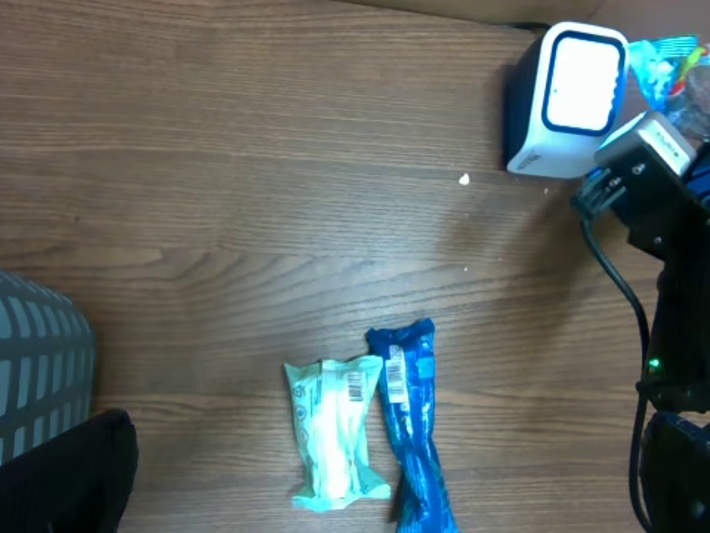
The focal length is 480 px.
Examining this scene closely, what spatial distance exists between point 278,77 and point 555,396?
0.408m

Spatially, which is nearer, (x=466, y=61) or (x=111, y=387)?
(x=111, y=387)

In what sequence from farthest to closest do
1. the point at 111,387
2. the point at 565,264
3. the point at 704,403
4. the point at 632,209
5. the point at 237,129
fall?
the point at 565,264, the point at 237,129, the point at 111,387, the point at 632,209, the point at 704,403

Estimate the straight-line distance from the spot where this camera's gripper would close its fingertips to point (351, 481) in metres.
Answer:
0.326

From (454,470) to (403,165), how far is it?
0.293 metres

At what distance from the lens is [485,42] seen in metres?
0.492

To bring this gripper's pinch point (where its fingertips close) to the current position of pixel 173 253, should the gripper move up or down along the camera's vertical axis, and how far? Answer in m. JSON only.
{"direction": "up", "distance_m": 0.045}

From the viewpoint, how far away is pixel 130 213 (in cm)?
42.6

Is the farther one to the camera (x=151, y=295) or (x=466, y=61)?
(x=466, y=61)

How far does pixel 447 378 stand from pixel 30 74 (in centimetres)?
45.6

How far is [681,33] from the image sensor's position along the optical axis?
0.496 meters

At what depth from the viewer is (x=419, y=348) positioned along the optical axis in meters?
0.421

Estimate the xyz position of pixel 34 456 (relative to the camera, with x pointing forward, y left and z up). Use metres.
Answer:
(0.075, 0.049, -0.029)

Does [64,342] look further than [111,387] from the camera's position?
No

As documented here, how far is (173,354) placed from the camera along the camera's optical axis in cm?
41.9

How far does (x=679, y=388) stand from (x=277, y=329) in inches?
12.07

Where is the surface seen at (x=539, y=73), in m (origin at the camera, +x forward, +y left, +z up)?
(0.411, -0.162, 0.169)

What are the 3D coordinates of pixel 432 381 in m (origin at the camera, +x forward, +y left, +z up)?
(0.422, -0.069, -0.102)

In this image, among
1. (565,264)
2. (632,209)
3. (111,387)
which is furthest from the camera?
(565,264)

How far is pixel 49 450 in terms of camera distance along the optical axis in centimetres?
7.7

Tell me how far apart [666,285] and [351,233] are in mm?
259

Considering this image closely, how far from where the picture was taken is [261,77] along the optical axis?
45.4 cm

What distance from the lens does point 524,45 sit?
0.498 m

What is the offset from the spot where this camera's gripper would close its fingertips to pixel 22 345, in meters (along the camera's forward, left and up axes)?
(0.154, 0.171, -0.006)

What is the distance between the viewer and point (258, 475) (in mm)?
418

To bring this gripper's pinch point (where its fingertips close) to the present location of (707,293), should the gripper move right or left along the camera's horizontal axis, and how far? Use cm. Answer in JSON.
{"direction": "right", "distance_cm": 20.1}

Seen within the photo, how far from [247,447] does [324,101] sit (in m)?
0.323
